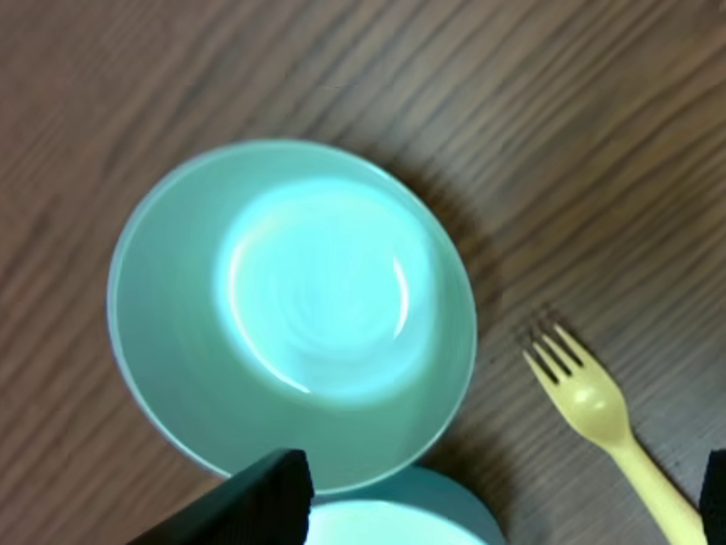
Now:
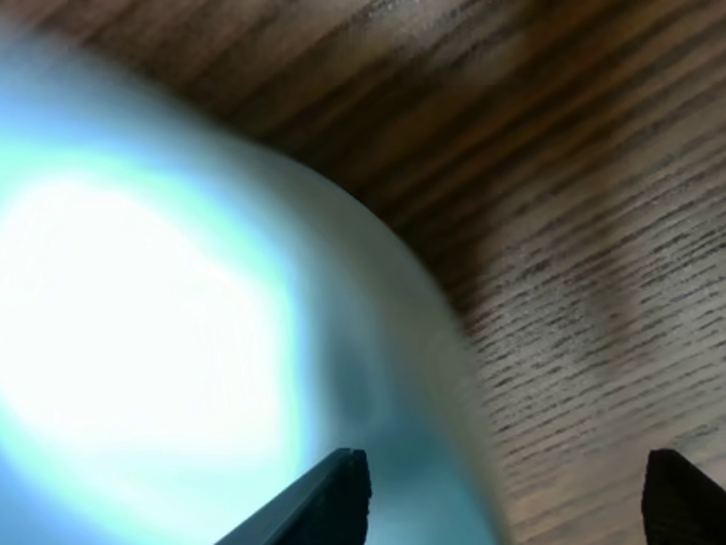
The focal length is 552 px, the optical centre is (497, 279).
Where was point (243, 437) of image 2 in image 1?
out of view
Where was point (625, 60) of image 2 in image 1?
[488, 484]
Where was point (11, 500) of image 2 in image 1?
out of view
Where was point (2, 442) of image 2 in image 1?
out of view
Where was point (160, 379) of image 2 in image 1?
out of view
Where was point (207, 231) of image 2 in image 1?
out of view
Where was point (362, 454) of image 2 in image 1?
on the gripper
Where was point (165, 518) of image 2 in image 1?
out of view
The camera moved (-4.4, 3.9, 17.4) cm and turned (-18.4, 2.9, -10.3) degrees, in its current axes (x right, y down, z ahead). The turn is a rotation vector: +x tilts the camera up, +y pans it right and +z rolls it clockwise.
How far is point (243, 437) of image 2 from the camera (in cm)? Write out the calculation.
Match in image 1: out of view, so can't triangulate
Estimated depth: about 11.9 cm
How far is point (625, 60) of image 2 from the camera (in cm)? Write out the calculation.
Match in image 1: (488, 484)
Lens distortion: small
With the camera's turn undone = (488, 484) rotated by (18.4, -2.9, 10.3) degrees = (442, 292)
Parallax in y = 292 - 60 = 232 px
Pixels from centre = 292 - 279 = 13 px
Depth = (focal length * move down - pixels from centre * move ahead) / parallax = (552 * 3.9 - 13 * 17.4) / 232 = (2152.8 - 226.2) / 232 = 1926.6 / 232 = 8.3 cm
